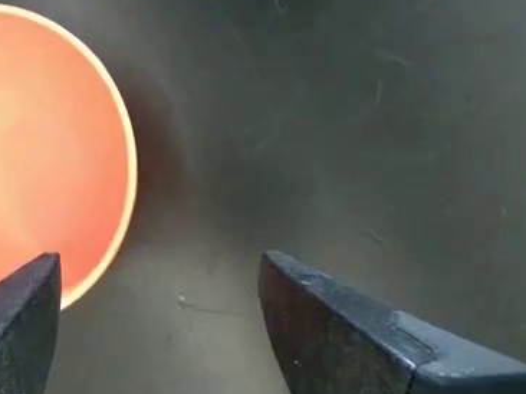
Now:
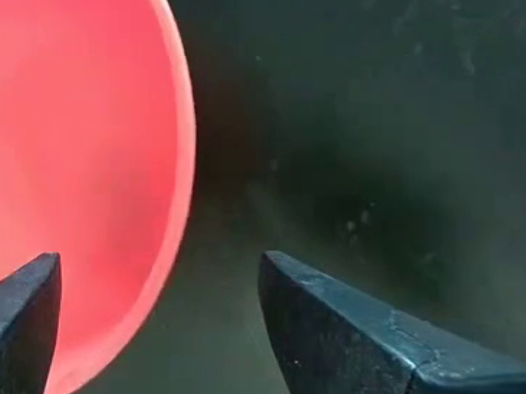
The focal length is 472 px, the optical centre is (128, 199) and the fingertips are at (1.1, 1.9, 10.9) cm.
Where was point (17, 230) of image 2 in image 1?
[18, 207]
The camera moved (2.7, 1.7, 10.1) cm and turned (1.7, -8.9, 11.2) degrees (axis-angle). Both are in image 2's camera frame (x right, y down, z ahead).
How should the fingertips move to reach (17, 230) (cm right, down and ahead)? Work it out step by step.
Same point in image 1: (18, 207)
Lens distortion: small
Without the rotation = (18, 207) rotated by (-1.7, 8.9, -11.2) degrees = (98, 234)
Parallax in x = 98 - 17 = 81 px
Pixels from centre = 98 - 128 = -30 px
Depth = (focal length * move right - pixels from centre * move ahead) / parallax = (472 * 2.7 - (-30) * 10.1) / 81 = (1274.4 - (-303)) / 81 = 1577.4 / 81 = 19.5 cm
Right of the camera = (x - centre x) * depth / focal length = (17 - 128) * 19.5 / 472 = -4.6 cm
Down from the camera = (y - centre y) * depth / focal length = (230 - 199) * 19.5 / 472 = 1.3 cm
Offset = (right, down, depth) - fingertips = (-4.6, 1.3, 19.5) - (1.1, 1.9, 10.9) = (-5.7, -0.6, 8.6) cm
Is that point where the fingertips would close? no
